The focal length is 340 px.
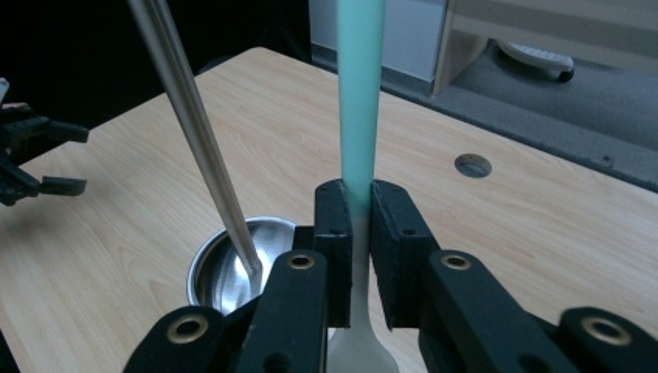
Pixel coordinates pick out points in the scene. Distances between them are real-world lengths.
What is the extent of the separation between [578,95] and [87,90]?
218.0 centimetres

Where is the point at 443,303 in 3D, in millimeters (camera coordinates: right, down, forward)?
(22, 22, 63)

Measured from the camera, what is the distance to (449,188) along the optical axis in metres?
0.44

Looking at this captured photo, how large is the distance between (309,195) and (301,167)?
5.7cm

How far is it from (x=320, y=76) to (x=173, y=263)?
1.444 ft

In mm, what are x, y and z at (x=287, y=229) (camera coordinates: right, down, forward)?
(-49, 52, 409)

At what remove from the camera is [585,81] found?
5.561 ft

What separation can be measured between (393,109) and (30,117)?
50.4 centimetres

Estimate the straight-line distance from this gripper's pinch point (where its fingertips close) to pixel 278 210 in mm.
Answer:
331

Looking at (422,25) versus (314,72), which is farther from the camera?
(422,25)

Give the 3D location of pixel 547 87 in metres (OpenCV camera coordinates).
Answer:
(1.090, -0.490, 1.669)

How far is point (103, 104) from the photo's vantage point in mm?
1395

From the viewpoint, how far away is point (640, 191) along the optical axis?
1.380ft

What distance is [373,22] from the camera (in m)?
0.07

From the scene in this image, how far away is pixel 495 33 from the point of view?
1351 millimetres

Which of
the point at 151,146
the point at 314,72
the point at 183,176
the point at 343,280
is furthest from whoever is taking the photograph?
the point at 314,72

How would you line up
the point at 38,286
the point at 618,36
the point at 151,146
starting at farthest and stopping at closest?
the point at 618,36 → the point at 151,146 → the point at 38,286

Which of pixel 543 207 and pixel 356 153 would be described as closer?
pixel 356 153

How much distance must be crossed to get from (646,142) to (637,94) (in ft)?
1.27

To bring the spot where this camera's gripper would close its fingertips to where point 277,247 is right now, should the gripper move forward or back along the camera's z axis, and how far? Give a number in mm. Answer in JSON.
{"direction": "forward", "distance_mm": 280}

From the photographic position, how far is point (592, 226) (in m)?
0.39

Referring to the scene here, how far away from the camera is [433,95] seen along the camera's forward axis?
1.67 metres

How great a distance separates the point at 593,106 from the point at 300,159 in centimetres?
167.5

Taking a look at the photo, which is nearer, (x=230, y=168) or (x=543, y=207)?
(x=543, y=207)

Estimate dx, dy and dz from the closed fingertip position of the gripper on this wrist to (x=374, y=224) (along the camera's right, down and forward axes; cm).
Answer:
(0.4, 0.4, -1.5)

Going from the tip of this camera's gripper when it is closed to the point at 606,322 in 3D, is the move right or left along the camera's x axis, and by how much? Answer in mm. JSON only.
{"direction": "right", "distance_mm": 36}

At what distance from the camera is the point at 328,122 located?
0.56 m
